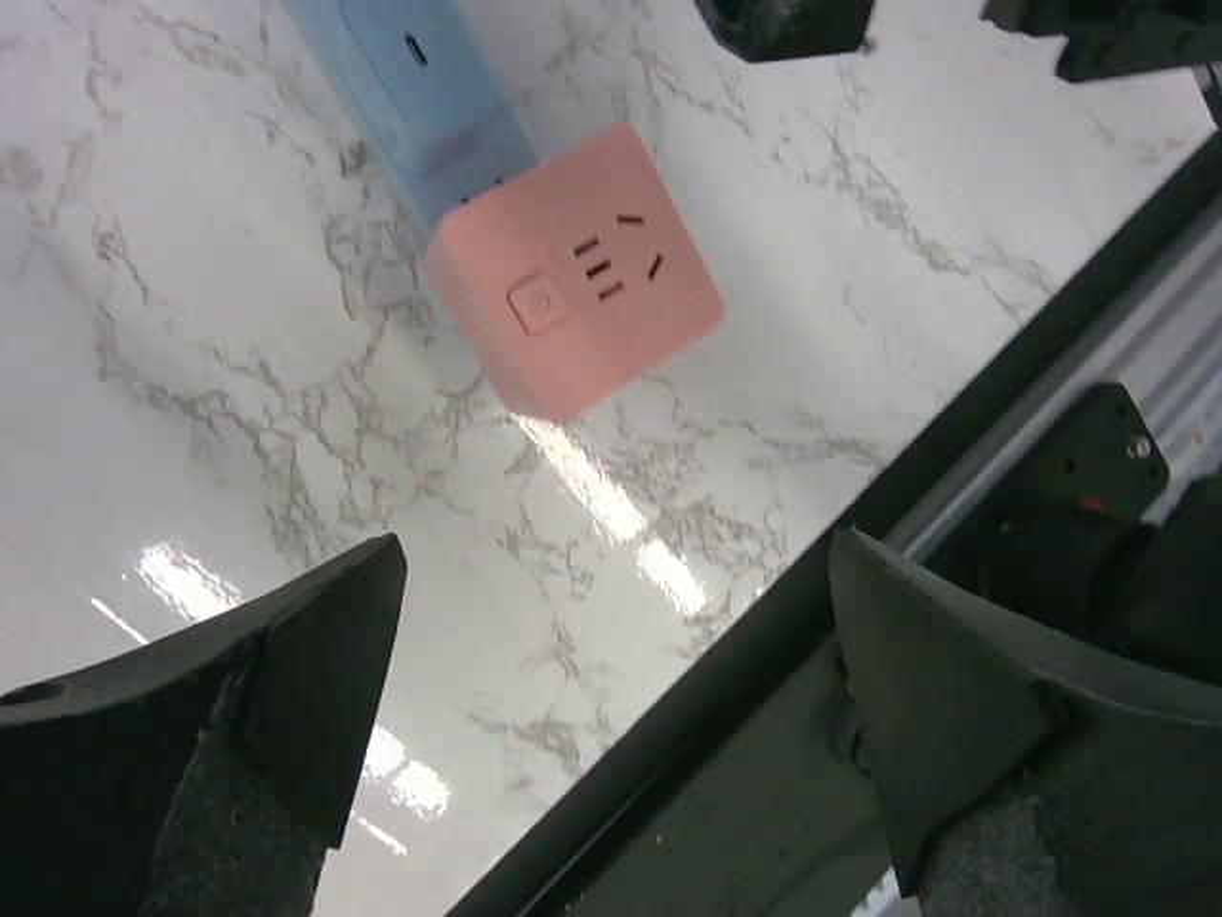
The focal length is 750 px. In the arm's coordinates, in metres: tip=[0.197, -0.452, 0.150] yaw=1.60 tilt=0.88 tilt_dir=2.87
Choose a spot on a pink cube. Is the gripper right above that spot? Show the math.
Pink cube: pixel (573, 270)
Going straight down, the gripper lands at: (494, 494)
Error right in the picture: about 0.005 m
Error up in the picture: about 0.065 m
Picture right, in the arm's axes = (cos(yaw), sin(yaw)) = (cos(1.60), sin(1.60)) = (-0.029, 1.000)
Picture up, in the arm's axes = (-sin(yaw), cos(yaw)) = (-1.000, -0.029)
Move = error right * picture right + error up * picture up = 0.005 * (-0.029, 1.000) + 0.065 * (-1.000, -0.029) = (-0.065, 0.003) m
Goal = tip + move = (0.197, -0.452) + (-0.065, 0.003) = (0.132, -0.449) m
Distance to move = sqrt((-0.065)^2 + 0.003^2) = 0.065 m
Lined up (within 0.02 m)? 0.065 >= 0.02, so no
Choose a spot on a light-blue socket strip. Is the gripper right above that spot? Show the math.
Light-blue socket strip: pixel (411, 96)
Going straight down, the gripper lands at: (494, 494)
Error right in the picture: about -0.034 m
Error up in the picture: about 0.110 m
Picture right, in the arm's axes = (cos(yaw), sin(yaw)) = (cos(1.60), sin(1.60)) = (-0.029, 1.000)
Picture up, in the arm's axes = (-sin(yaw), cos(yaw)) = (-1.000, -0.029)
Move = error right * picture right + error up * picture up = -0.034 * (-0.029, 1.000) + 0.110 * (-1.000, -0.029) = (-0.109, -0.037) m
Goal = tip + move = (0.197, -0.452) + (-0.109, -0.037) = (0.088, -0.489) m
Distance to move = sqrt((-0.109)^2 + (-0.037)^2) = 0.115 m
Lined up (within 0.02 m)? 0.115 >= 0.02, so no
